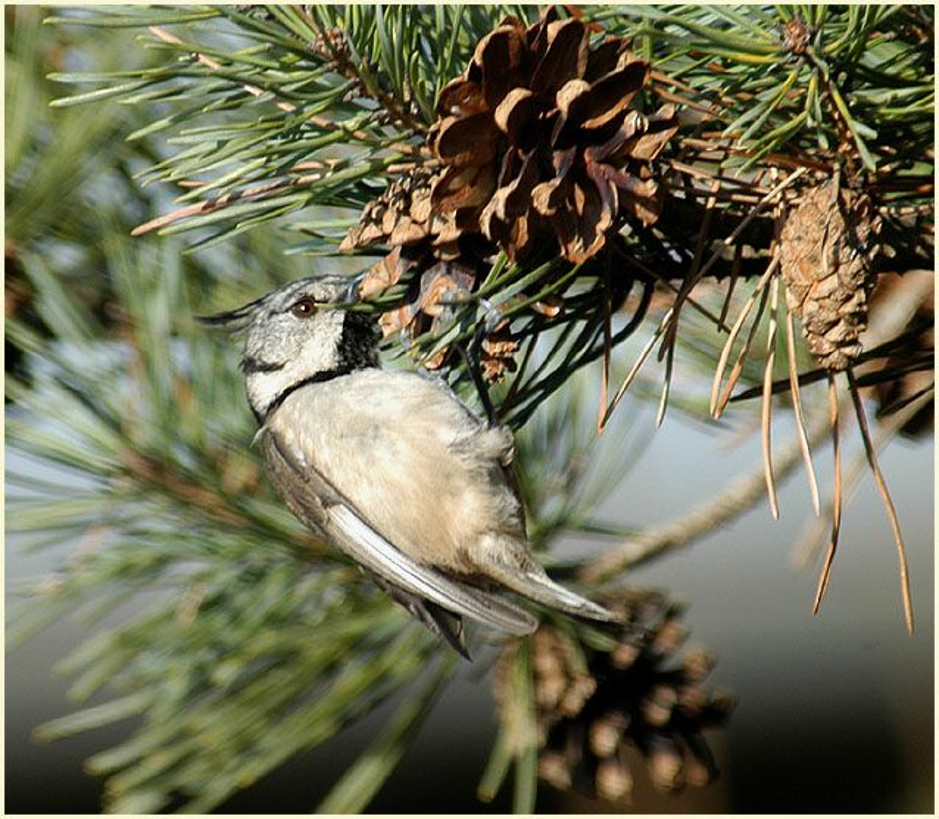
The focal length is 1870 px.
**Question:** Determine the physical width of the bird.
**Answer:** 42 millimetres

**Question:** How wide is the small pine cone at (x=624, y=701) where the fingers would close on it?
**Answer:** 42 millimetres

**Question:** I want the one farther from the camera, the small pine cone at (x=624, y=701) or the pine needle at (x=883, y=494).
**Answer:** The small pine cone

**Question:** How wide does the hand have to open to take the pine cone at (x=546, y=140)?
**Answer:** 38 millimetres

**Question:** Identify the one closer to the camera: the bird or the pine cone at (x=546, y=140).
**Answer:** The pine cone

